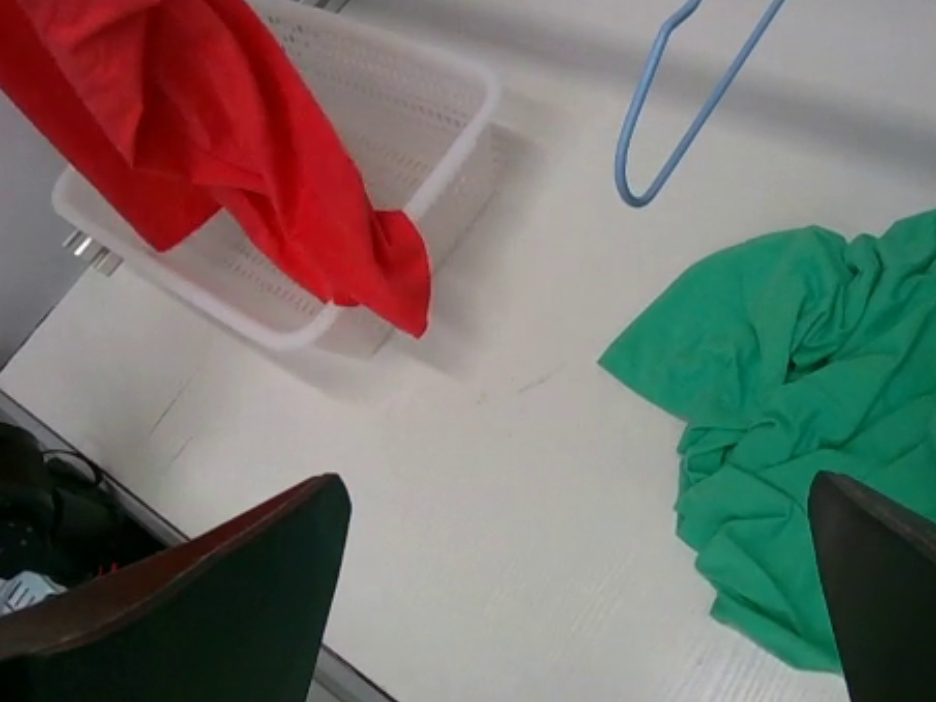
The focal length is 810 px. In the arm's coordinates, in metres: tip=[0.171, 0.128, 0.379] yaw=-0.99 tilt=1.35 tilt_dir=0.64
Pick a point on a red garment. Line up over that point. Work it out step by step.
Red garment: at (117, 40)
Spot straight below the gripper: (741, 700)
Offset right in the picture ≈ -0.259 m
Offset up in the picture ≈ 0.287 m
Picture right, in the arm's axes = (cos(yaw), sin(yaw)) = (cos(-0.99), sin(-0.99)) = (0.549, -0.836)
Picture up, in the arm's axes = (-sin(yaw), cos(yaw)) = (0.836, 0.549)
Move = offset right · picture right + offset up · picture up = -0.259 · (0.549, -0.836) + 0.287 · (0.836, 0.549) = (0.098, 0.374) m
Goal = tip + move = (0.171, 0.128) + (0.098, 0.374) = (0.269, 0.502) m
Distance to move = √(0.098² + 0.374²) = 0.387 m
Lined up before the move (within 0.02 m)? 0.387 ≥ 0.02, so no
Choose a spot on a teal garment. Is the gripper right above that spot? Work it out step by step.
Teal garment: at (914, 361)
Spot straight below the gripper: (741, 700)
Offset right in the picture ≈ 0.123 m
Offset up in the picture ≈ 0.185 m
Picture right, in the arm's axes = (cos(yaw), sin(yaw)) = (cos(-0.99), sin(-0.99)) = (0.549, -0.836)
Picture up, in the arm's axes = (-sin(yaw), cos(yaw)) = (0.836, 0.549)
Move = offset right · picture right + offset up · picture up = 0.123 · (0.549, -0.836) + 0.185 · (0.836, 0.549) = (0.222, -0.001) m
Goal = tip + move = (0.171, 0.128) + (0.222, -0.001) = (0.393, 0.127) m
Distance to move = √(0.222² + (-0.001)²) = 0.222 m
Lined up (within 0.02 m)? 0.222 ≥ 0.02, so no
